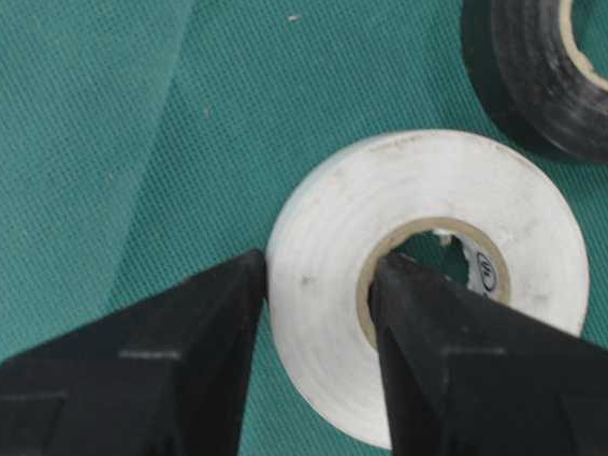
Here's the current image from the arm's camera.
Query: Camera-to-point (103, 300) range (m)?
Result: 0.17
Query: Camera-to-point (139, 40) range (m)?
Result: 0.16
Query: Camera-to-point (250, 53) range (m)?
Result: 0.17
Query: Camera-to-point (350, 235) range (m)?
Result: 0.16
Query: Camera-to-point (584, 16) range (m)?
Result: 0.18
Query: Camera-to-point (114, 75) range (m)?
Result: 0.16
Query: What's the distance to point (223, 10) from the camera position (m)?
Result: 0.17
